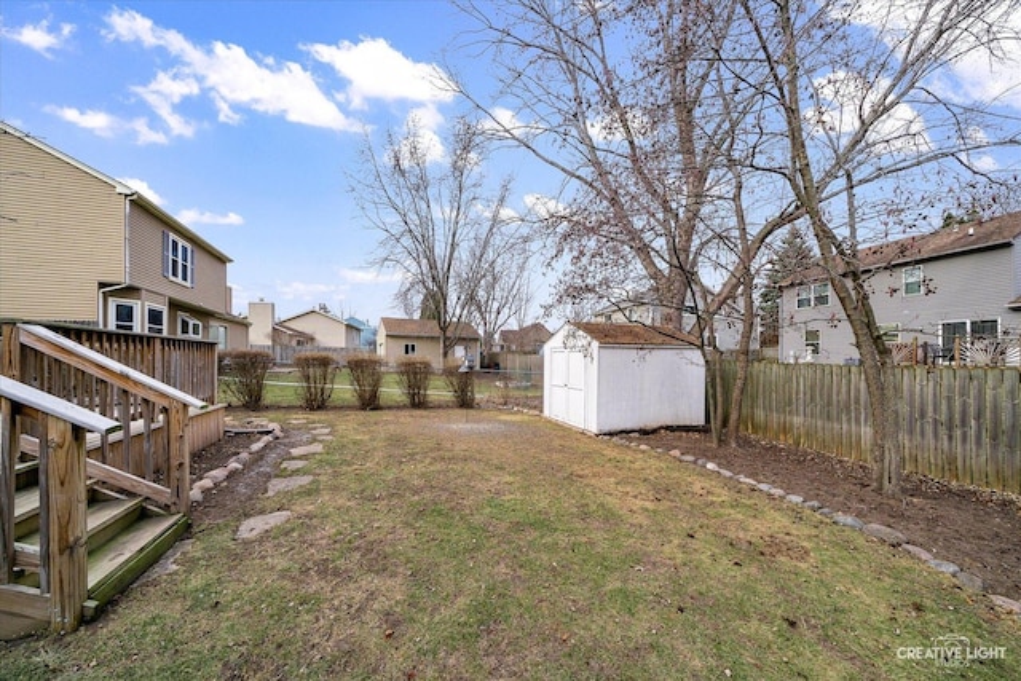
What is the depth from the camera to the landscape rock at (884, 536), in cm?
379.9
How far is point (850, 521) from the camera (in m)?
4.086
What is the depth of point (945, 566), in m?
3.271
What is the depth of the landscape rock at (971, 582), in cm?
306.8
